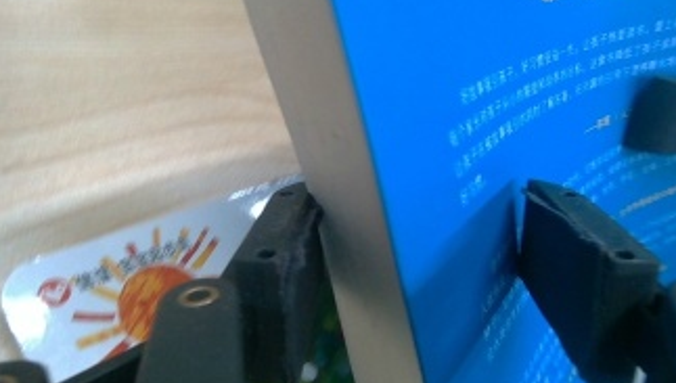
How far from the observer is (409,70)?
0.069 m

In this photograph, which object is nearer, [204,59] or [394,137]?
[394,137]

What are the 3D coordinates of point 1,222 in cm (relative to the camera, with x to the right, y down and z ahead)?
(-9.1, 0.8, 13.0)

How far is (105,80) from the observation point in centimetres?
16.9

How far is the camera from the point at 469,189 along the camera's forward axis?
82 millimetres

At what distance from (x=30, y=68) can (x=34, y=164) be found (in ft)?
0.119

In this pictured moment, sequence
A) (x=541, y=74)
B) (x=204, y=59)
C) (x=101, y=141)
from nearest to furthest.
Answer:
(x=541, y=74) < (x=101, y=141) < (x=204, y=59)

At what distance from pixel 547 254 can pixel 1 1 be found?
0.613 feet

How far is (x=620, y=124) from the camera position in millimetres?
130

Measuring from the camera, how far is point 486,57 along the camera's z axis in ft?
0.259

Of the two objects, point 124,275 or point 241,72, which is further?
point 241,72

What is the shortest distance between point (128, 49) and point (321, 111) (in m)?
0.138

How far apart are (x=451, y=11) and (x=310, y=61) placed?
0.024 meters

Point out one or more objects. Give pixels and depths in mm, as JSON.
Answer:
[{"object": "sun-printed card", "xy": [107, 285], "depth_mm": 125}]

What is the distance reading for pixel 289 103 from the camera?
83mm

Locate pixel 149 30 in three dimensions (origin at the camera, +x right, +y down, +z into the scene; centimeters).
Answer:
(-7.6, -6.6, 19.1)

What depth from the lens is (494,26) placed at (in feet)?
0.259

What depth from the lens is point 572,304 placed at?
7.4 centimetres
